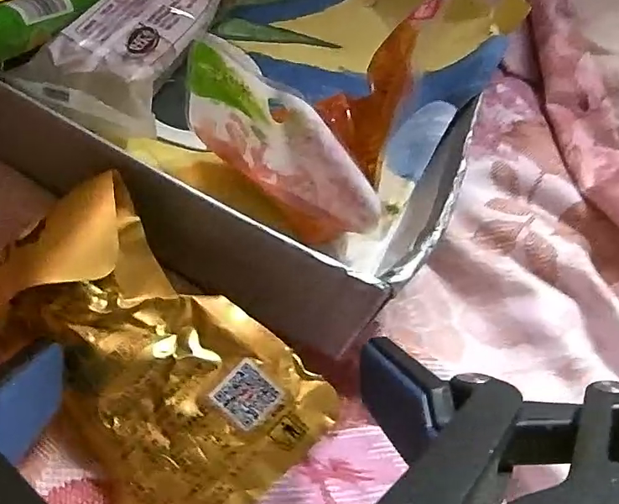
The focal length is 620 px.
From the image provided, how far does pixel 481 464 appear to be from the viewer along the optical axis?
78 millimetres

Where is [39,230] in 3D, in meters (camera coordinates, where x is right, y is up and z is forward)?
(-0.073, 0.005, 0.160)

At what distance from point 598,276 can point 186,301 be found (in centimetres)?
18.4

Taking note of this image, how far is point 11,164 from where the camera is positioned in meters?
0.19

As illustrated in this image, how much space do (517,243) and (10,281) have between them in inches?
7.92

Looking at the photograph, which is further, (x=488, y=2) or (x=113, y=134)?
(x=488, y=2)

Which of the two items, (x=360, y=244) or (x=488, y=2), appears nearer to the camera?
(x=360, y=244)

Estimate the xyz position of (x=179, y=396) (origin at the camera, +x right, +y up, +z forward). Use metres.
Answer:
(-0.031, -0.036, 0.151)

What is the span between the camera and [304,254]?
16.5 centimetres

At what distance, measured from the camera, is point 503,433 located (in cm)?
8.7

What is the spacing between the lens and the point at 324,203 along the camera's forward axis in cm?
19.0

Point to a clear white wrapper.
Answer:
[157, 23]

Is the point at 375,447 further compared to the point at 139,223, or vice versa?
the point at 375,447

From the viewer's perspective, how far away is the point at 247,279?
17.7 cm

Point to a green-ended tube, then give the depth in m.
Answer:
(14,23), 0.169 m

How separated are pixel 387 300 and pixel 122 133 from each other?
9.9 centimetres

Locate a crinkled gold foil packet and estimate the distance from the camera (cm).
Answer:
(182, 392), 15.1 cm

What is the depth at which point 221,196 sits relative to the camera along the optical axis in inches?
8.34

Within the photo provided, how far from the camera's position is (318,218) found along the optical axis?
0.635 ft

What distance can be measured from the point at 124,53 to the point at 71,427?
0.412ft
